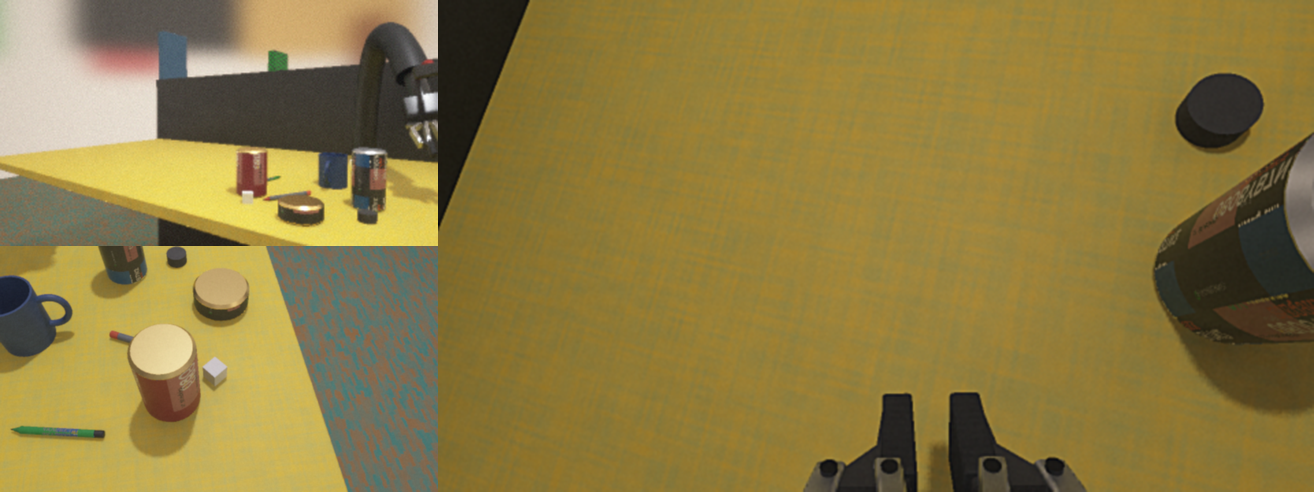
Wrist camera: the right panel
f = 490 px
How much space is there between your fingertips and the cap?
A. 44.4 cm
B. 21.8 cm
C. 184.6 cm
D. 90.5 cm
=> B
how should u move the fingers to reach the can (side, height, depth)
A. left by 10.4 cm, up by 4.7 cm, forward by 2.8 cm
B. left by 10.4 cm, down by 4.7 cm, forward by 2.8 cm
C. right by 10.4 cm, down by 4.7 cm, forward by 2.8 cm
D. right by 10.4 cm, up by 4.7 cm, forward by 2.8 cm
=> D
